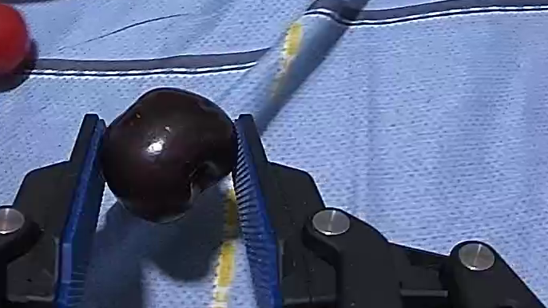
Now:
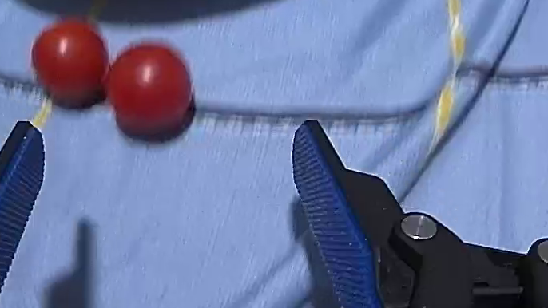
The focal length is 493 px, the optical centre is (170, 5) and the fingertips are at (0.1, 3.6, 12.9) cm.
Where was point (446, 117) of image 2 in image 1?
[294, 50]
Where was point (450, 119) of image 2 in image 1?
[301, 52]
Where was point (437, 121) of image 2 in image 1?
[284, 53]
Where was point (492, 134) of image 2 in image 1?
[356, 68]
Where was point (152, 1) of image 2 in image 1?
out of view
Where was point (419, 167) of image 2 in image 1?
[271, 99]
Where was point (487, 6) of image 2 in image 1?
out of view
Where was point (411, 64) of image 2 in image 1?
[272, 10]
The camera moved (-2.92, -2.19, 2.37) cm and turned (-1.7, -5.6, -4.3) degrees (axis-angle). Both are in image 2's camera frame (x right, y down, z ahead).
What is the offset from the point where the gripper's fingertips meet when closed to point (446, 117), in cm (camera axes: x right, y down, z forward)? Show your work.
Same point in image 1: (294, 50)
Lens distortion: too large to triangulate
Depth ≈ 13.5 cm
Right of the camera ≈ 8.7 cm
Down from the camera ≈ 3.5 cm
Offset = (right, down, depth) − fingertips = (8.7, 3.5, 13.5) − (0.1, 3.6, 12.9) = (8.6, -0.1, 0.6) cm
Between the fingers? no
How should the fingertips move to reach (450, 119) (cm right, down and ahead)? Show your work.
Same point in image 1: (301, 52)
Lens distortion: too large to triangulate
Depth ≈ 13.5 cm
Right of the camera ≈ 8.9 cm
Down from the camera ≈ 3.6 cm
Offset = (right, down, depth) − fingertips = (8.9, 3.6, 13.5) − (0.1, 3.6, 12.9) = (8.8, 0.0, 0.6) cm
Between the fingers? no
